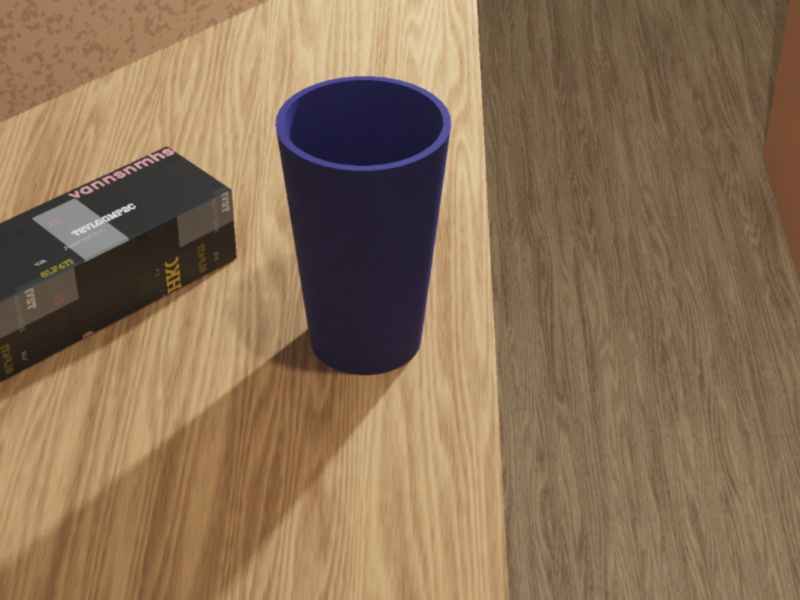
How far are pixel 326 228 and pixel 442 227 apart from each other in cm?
13.6

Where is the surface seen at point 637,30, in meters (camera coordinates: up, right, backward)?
(0.460, 0.405, -2.761)

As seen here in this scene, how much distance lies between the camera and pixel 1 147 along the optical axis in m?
0.772

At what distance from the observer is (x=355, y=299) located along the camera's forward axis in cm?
61.6

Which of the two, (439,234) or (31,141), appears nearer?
(439,234)

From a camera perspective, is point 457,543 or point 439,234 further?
point 439,234

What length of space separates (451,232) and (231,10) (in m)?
0.226

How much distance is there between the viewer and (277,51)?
844 mm

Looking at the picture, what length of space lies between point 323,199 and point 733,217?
1824 mm

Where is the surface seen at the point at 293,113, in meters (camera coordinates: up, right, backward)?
(0.070, -0.040, -0.609)

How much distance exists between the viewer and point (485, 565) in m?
0.566

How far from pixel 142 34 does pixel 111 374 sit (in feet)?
0.821

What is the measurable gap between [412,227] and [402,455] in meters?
0.086

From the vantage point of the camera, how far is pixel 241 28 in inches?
33.98

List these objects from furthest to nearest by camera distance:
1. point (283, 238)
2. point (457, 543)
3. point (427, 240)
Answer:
point (283, 238) > point (427, 240) > point (457, 543)

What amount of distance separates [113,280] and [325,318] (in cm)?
9.3

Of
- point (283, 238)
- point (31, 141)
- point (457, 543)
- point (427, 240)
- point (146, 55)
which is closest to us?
point (457, 543)

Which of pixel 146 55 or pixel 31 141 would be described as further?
pixel 146 55

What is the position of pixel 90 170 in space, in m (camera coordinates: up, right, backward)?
(0.061, -0.145, -0.757)

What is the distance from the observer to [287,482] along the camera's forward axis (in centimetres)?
59.8

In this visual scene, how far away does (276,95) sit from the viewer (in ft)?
2.658

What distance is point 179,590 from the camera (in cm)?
55.7

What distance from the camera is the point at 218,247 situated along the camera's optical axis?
0.692 meters
